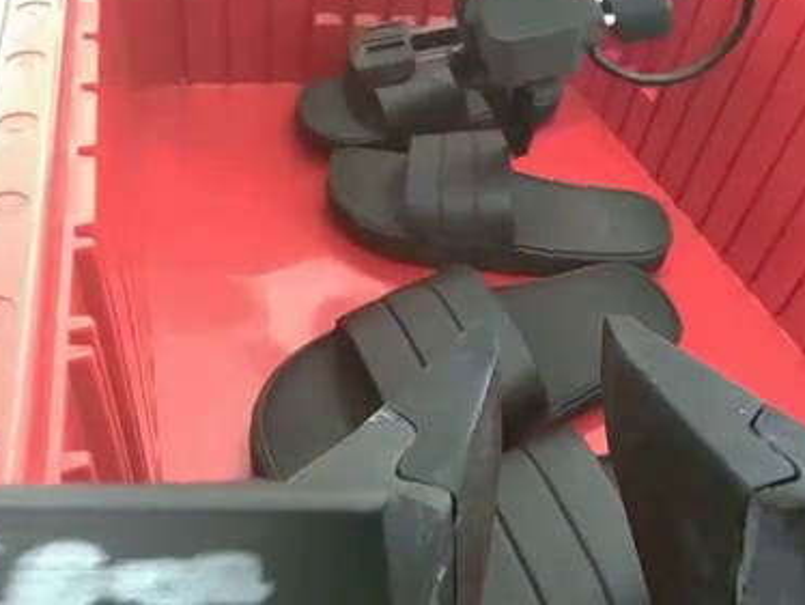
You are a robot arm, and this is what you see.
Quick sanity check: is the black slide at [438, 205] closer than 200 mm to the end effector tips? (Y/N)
N

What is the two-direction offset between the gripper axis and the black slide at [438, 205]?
42 mm to the left and 89 mm down

